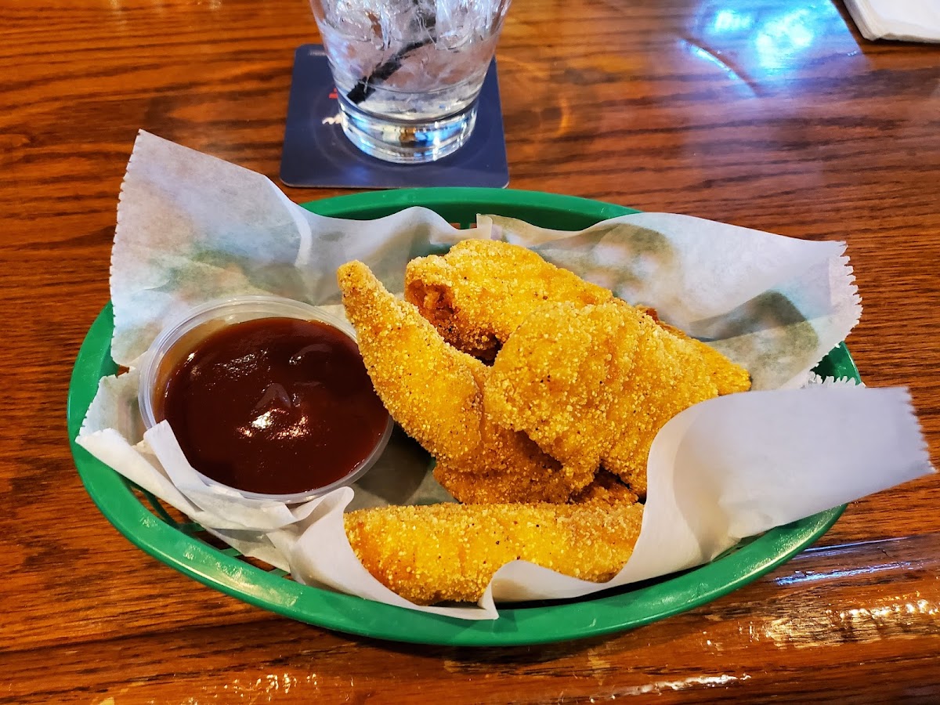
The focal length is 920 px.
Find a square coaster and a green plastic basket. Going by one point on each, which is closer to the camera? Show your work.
Square coaster: at (363, 170), depth ≈ 38.7 cm
Green plastic basket: at (384, 616), depth ≈ 23.4 cm
Compare the depths: 23.4 < 38.7
Answer: green plastic basket
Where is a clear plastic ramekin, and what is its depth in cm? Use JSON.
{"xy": [215, 323], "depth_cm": 31.0}
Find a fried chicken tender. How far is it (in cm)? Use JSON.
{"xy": [488, 542], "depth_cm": 24.7}
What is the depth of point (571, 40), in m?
0.467
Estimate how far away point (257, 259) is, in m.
0.316
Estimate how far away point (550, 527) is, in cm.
25.1
